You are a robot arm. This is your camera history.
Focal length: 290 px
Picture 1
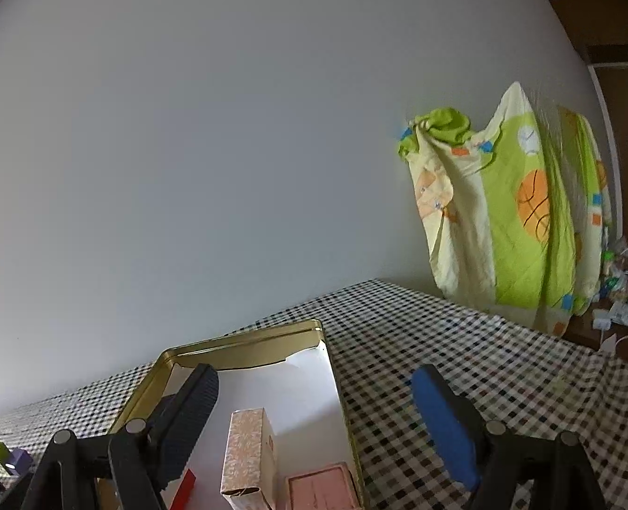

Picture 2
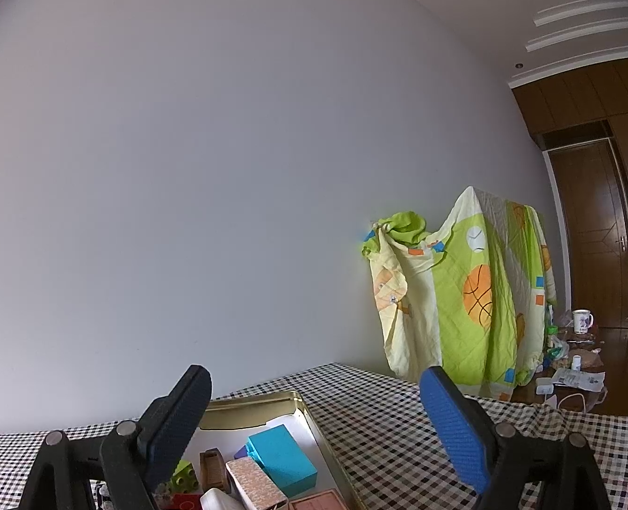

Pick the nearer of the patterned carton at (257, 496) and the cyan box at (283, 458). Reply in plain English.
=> Between the patterned carton at (257, 496) and the cyan box at (283, 458), the one more in the foreground is the patterned carton.
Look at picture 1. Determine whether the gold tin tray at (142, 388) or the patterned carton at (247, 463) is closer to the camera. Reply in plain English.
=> Between the gold tin tray at (142, 388) and the patterned carton at (247, 463), the one more in the foreground is the patterned carton.
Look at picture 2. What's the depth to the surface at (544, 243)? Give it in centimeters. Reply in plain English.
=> In camera coordinates, the surface at (544, 243) has a depth of 90.7 cm.
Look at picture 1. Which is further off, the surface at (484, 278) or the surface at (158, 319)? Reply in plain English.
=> Looking at the surface at (484, 278) and the surface at (158, 319), the one further back is the surface at (484, 278).
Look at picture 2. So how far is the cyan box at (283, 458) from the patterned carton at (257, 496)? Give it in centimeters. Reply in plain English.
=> The cyan box at (283, 458) and the patterned carton at (257, 496) sit about 5.5 cm from each other.
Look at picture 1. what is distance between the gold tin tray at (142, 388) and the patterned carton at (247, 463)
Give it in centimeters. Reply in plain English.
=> distance from the gold tin tray at (142, 388) to the patterned carton at (247, 463) is roughly 16.7 cm
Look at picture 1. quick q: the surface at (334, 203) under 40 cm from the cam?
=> nope
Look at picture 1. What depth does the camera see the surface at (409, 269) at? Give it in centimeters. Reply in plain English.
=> The estimated depth of the surface at (409, 269) from the camera is 57.3 cm.
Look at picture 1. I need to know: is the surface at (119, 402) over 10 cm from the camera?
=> yep
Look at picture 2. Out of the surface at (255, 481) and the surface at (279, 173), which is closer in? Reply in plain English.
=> Between the surface at (255, 481) and the surface at (279, 173), the one closer to the camera is the surface at (255, 481).
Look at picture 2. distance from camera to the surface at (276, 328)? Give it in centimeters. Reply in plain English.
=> The distance from the camera to the surface at (276, 328) is 53.6 cm.
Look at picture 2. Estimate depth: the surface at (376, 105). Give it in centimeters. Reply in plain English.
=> Seen from the camera, the surface at (376, 105) lies at a depth of 78.6 cm.
